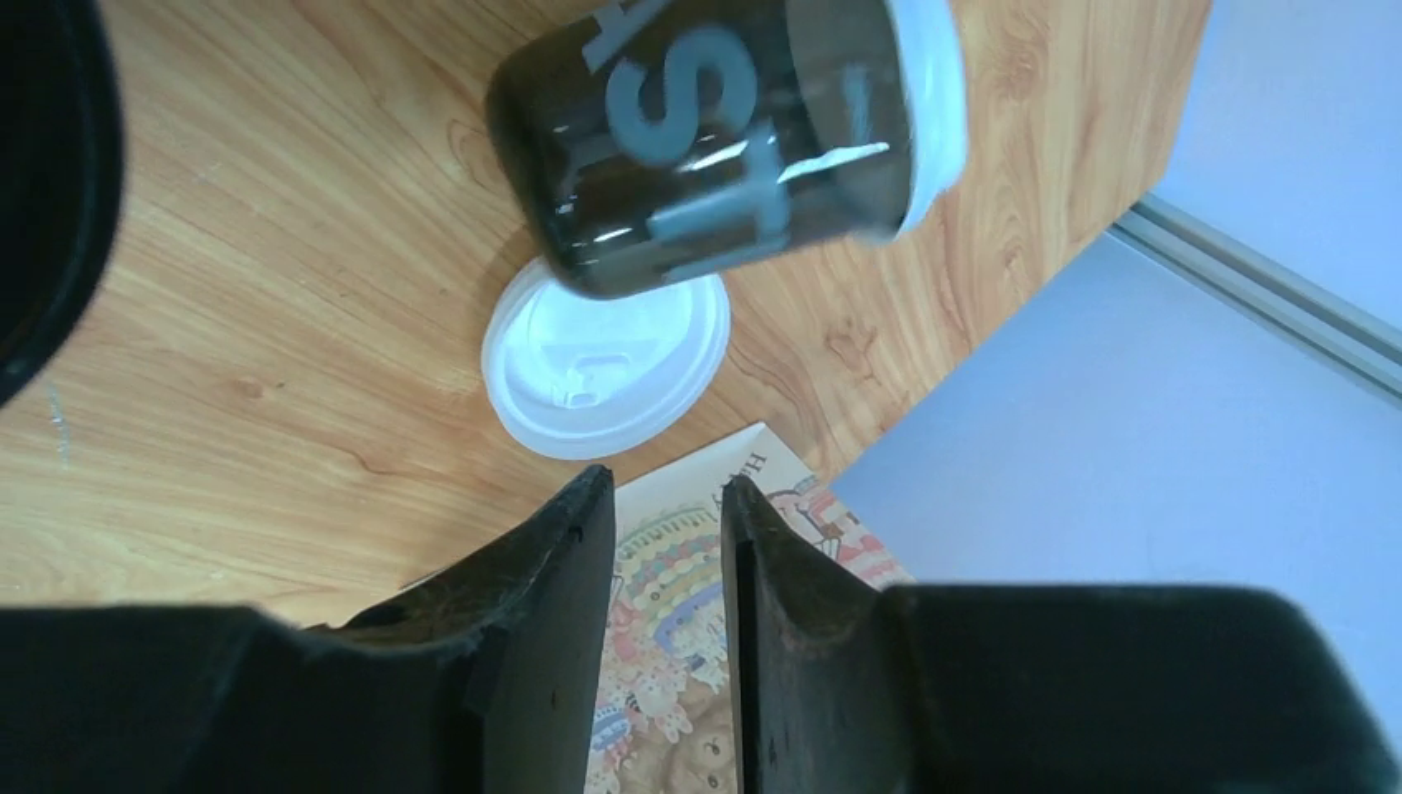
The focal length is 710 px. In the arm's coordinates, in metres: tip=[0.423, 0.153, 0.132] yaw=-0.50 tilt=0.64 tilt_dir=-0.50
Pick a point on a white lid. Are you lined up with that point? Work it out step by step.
White lid: pixel (600, 368)
Going straight down, the gripper lands at: (445, 219)
Offset right in the picture ≈ 0.034 m
Offset up in the picture ≈ -0.074 m
Picture right, in the arm's axes = (cos(yaw), sin(yaw)) = (cos(-0.50), sin(-0.50)) = (0.878, -0.479)
Picture up, in the arm's axes = (-sin(yaw), cos(yaw)) = (0.479, 0.878)
Move = offset right * picture right + offset up * picture up = 0.034 * (0.878, -0.479) + (-0.074) * (0.479, 0.878) = (-0.006, -0.081) m
New position = tip + move = (0.423, 0.153) + (-0.006, -0.081) = (0.417, 0.072) m
Distance to move = sqrt((-0.006)^2 + (-0.081)^2) = 0.081 m
Lined up (within 0.02 m)? 0.081 >= 0.02, so no
